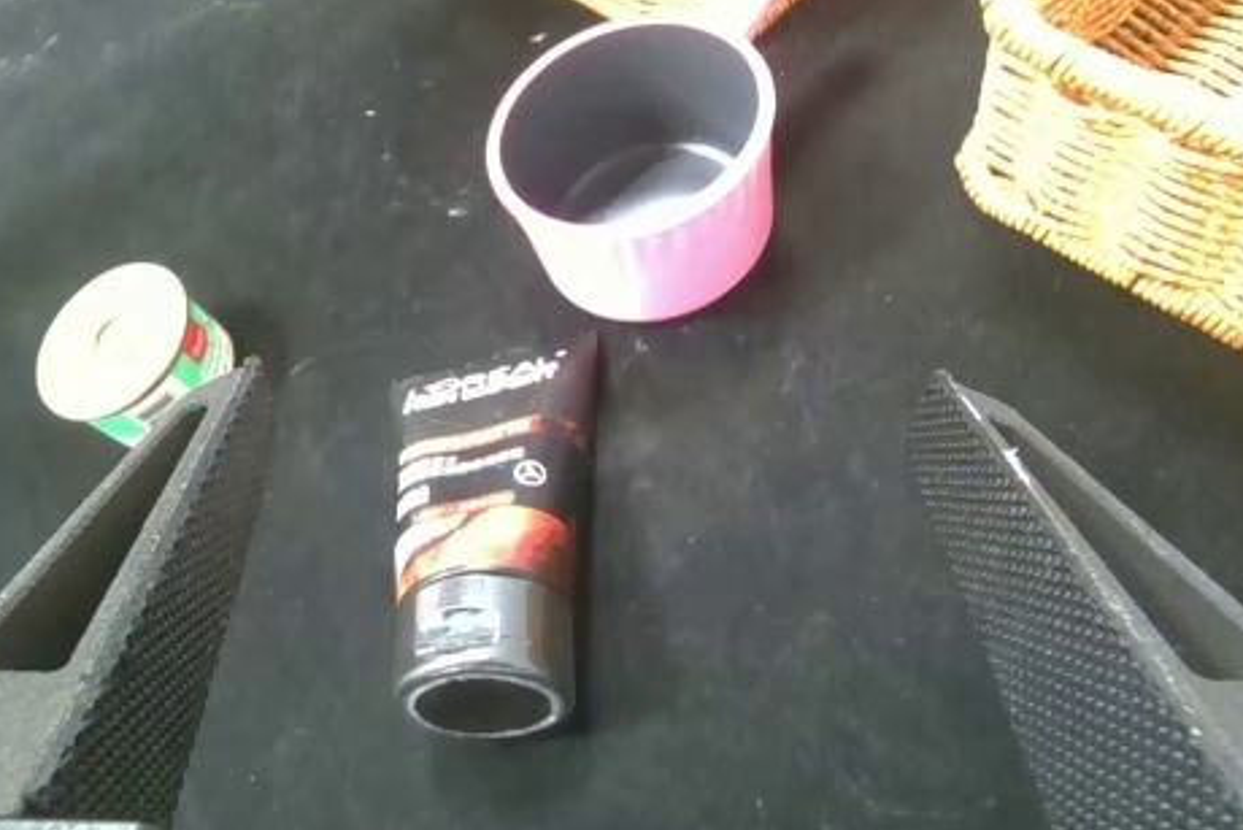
The tube is approximately 52 mm in width.
From where the picture was taken, the pink cup is about 321 mm away.
